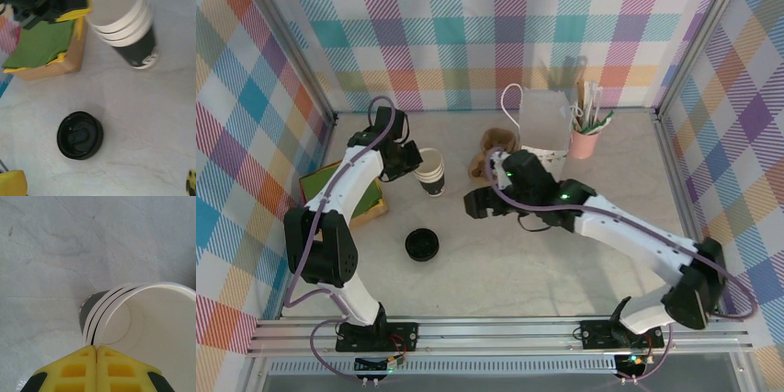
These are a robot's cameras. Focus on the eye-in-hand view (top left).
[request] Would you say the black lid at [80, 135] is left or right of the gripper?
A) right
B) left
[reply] B
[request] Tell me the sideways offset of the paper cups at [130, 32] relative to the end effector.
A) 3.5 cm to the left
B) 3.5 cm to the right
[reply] B
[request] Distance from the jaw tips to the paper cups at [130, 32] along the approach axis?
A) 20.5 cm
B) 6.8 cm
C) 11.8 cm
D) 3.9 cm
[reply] A
